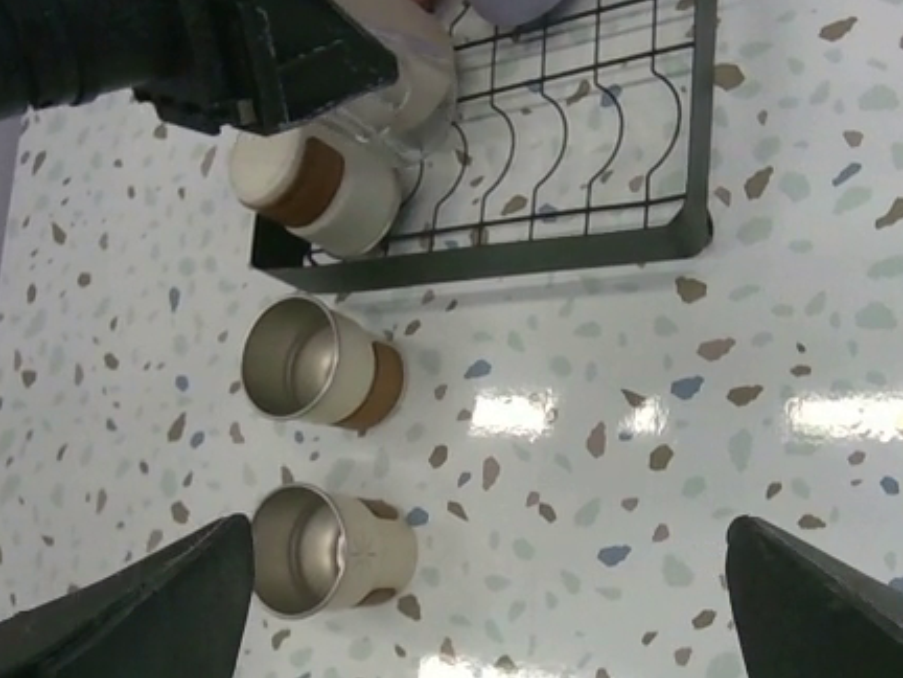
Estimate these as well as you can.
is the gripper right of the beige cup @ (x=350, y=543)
Yes
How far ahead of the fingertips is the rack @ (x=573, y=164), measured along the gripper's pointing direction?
Approximately 37.8 centimeters
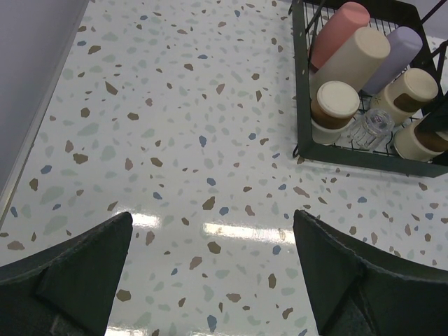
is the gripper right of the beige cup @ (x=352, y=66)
No
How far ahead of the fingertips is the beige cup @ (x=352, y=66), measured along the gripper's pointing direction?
Approximately 31.6 centimeters
